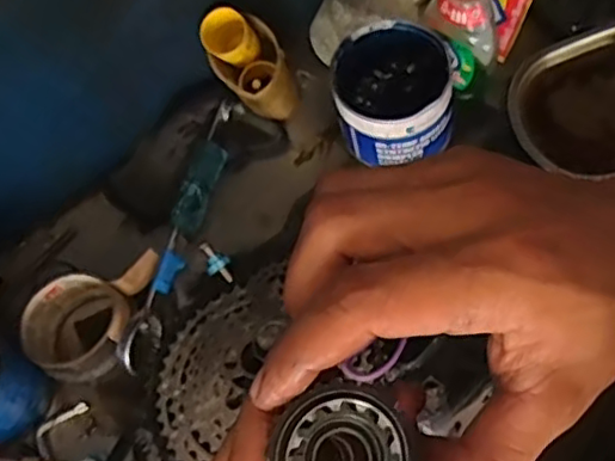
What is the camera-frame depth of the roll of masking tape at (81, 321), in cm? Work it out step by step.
Edges: (19, 325), (127, 325)
Real span parallel to the image plane ~ 9.2 cm
Span in pixels = 127 - 19 = 108 px
Focal length ~ 700 px
Depth = focal length * real span / span in pixels = 700 * 9.2 / 108 = 59.6 cm
